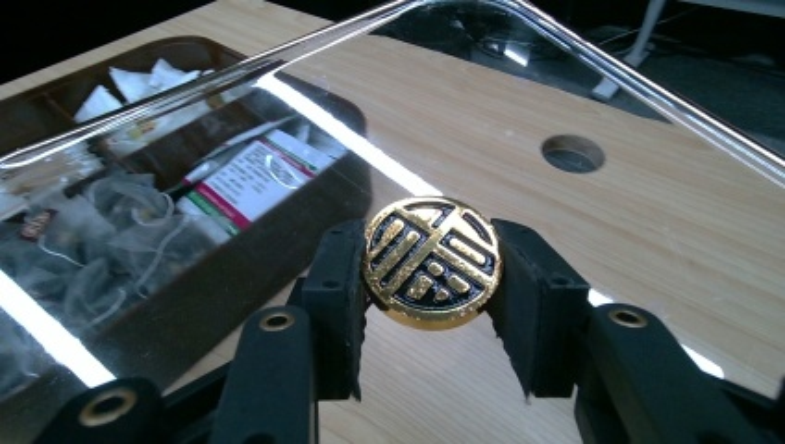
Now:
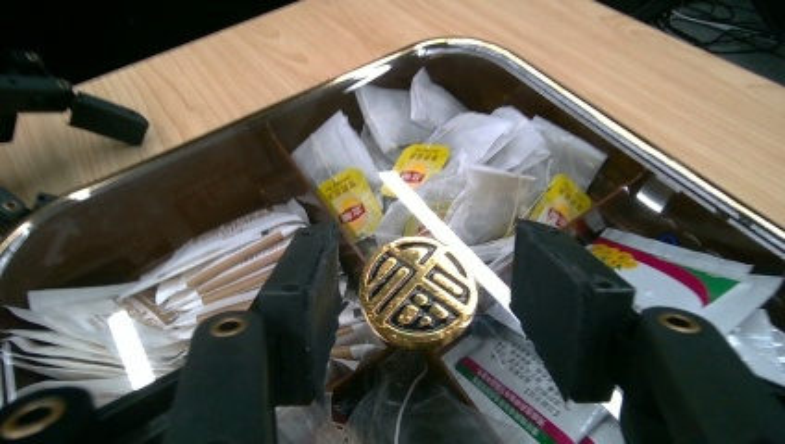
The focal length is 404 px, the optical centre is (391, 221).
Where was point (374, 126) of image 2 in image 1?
[124, 89]
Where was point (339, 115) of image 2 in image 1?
[100, 87]
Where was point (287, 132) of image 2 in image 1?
[66, 101]
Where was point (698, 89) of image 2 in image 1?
[369, 56]
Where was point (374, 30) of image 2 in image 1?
hidden
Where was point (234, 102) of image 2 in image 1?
hidden
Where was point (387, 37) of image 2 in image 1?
hidden
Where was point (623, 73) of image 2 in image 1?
[326, 54]
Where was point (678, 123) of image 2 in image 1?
[352, 74]
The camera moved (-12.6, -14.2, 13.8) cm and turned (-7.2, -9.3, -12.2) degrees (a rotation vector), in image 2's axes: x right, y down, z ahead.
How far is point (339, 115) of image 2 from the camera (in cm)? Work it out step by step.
Same point in image 1: (100, 87)
Lens distortion: small
Corrected for the turn = (100, 87) rotated by (7.2, 9.3, 12.2) degrees = (214, -7)
Parallax in x = 214 − 339 = -125 px
Pixels from centre = 214 − 391 = -177 px
Depth = (focal length × move right − pixels from centre × move ahead) / parallax = (404 × (-12.6) − (-177) × 13.8) / (-125) = (-5090.4 − (-2442.6)) / (-125) = -2647.8 / (-125) = 21.2 cm
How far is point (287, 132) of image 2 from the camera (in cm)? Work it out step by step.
Same point in image 1: (66, 101)
Lens distortion: small
Corrected for the turn = (66, 101) rotated by (7.2, 9.3, 12.2) degrees = (183, 2)
Parallax in y = 2 − 132 = -130 px
Pixels from centre = 2 − 221 = -219 px
Depth = (focal length × move down − pixels from centre × move ahead) / parallax = (404 × (-14.2) − (-219) × 13.8) / (-130) = (-5736.8 − (-3022.2)) / (-130) = -2714.6 / (-130) = 20.9 cm
